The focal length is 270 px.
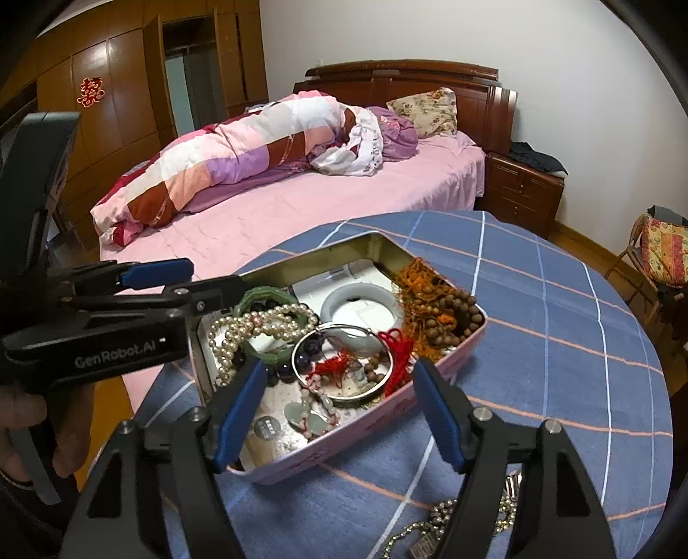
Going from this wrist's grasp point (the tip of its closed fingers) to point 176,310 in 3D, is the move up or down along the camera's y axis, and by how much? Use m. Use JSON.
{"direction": "up", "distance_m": 0.030}

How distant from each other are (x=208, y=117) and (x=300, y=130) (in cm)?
257.5

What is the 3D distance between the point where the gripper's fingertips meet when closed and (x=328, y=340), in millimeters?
89

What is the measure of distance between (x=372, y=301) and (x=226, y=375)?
0.480ft

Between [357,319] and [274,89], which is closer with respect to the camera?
[357,319]

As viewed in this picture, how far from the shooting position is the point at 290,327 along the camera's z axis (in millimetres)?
195

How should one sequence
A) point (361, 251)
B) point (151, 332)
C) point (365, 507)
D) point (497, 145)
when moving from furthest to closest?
point (497, 145) → point (361, 251) → point (365, 507) → point (151, 332)

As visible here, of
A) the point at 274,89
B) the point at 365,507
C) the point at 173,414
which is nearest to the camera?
the point at 365,507

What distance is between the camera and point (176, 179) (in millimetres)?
699

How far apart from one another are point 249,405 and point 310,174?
3.277 ft

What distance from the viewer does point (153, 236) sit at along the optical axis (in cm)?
72.0

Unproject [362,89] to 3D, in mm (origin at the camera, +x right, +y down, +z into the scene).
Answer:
(220, -1648, 1651)

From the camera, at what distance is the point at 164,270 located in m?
0.16

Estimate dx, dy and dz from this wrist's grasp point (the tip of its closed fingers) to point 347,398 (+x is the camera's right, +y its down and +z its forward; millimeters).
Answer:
(7, 36, 43)

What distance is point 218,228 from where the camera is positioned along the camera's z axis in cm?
68.3

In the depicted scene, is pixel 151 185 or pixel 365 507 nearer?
pixel 365 507

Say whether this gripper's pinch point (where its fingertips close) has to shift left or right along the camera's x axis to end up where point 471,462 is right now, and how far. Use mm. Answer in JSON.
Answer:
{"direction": "right", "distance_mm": 39}

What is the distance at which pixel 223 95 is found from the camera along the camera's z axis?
6.674 feet

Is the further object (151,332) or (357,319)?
(357,319)

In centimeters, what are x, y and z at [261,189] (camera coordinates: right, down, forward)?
(-26.5, -37.6, 87.2)

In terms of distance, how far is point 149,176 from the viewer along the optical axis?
0.68 m

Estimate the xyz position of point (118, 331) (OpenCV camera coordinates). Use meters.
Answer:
(-0.075, 0.013, 0.068)

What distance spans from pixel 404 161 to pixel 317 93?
0.50 metres

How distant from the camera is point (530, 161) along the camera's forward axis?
1.14 meters

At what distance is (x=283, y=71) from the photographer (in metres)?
2.14

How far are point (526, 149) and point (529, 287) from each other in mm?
1721

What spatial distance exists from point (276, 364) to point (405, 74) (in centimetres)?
213.7
